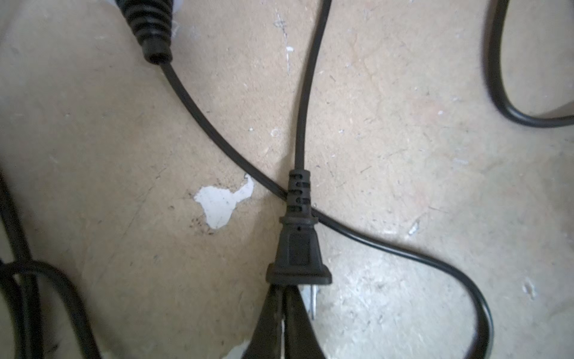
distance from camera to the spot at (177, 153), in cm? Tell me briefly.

The depth of the spot at (177, 153) is 10.2 cm.

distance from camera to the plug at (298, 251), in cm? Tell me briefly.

The depth of the plug at (298, 251) is 8.6 cm.

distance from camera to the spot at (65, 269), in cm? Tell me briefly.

The depth of the spot at (65, 269) is 9.5 cm.

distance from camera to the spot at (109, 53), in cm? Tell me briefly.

The depth of the spot at (109, 53) is 10.4 cm.

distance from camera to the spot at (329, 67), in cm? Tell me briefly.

The depth of the spot at (329, 67) is 11.0 cm.

